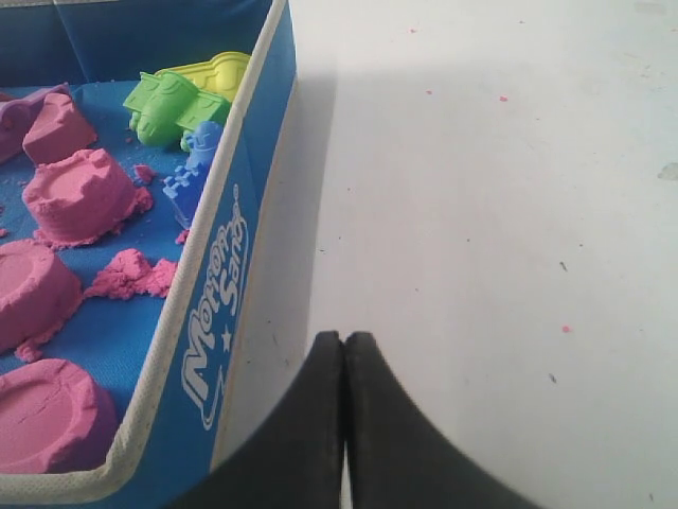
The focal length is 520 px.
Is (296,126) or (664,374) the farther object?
(296,126)

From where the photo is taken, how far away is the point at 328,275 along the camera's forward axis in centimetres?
31.0

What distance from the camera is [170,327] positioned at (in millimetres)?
183

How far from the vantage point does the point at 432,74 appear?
47.5cm

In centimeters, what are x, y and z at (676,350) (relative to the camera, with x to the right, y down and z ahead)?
(16.5, 5.8, 25.6)

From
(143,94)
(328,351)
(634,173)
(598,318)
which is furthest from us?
(143,94)

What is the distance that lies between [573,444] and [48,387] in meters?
0.240

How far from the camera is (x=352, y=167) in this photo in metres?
0.383

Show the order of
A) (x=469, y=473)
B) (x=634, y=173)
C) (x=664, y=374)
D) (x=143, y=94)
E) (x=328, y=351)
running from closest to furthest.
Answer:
1. (x=469, y=473)
2. (x=328, y=351)
3. (x=664, y=374)
4. (x=634, y=173)
5. (x=143, y=94)

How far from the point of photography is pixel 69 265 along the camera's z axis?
1.109 ft

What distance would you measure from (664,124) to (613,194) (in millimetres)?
101

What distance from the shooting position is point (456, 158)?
1.252 ft

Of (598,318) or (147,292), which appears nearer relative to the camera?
(598,318)

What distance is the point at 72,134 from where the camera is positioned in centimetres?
41.9

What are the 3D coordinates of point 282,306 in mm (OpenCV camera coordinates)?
(-31, 43, 296)

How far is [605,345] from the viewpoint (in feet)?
0.860

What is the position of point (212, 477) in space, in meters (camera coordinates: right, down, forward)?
(-0.016, 0.031, 0.066)

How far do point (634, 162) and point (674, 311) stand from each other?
130 mm

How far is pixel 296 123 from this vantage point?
432 millimetres

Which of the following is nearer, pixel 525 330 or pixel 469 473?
pixel 469 473

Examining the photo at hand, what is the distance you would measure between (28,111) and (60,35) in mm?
75

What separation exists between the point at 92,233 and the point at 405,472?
330 millimetres
